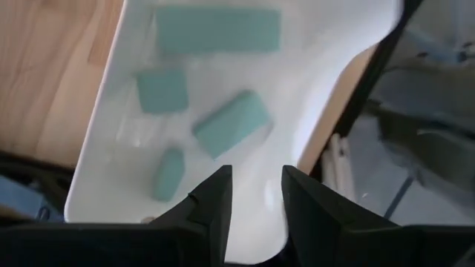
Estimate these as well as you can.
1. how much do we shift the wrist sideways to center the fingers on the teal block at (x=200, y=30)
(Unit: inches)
Left: 1.6 inches.
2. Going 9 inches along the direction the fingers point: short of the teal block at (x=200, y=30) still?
Nope.
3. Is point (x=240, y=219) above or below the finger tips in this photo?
Below.
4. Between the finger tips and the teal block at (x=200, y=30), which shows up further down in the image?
The finger tips.
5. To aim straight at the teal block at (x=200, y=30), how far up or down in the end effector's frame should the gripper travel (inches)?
Up: 2.7 inches.
